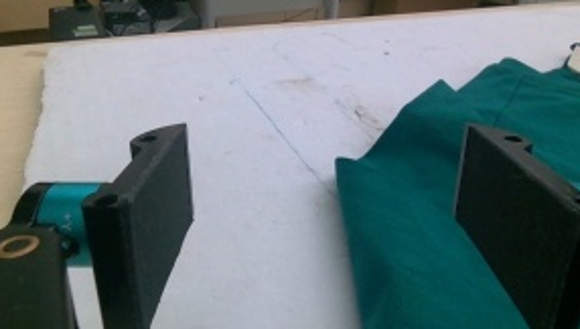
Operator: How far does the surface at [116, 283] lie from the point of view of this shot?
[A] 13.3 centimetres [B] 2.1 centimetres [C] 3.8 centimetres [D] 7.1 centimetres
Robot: D
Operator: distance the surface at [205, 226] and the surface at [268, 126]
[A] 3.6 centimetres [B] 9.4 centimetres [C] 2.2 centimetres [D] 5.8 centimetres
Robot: B
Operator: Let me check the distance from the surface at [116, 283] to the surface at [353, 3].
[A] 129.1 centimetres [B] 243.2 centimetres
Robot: B
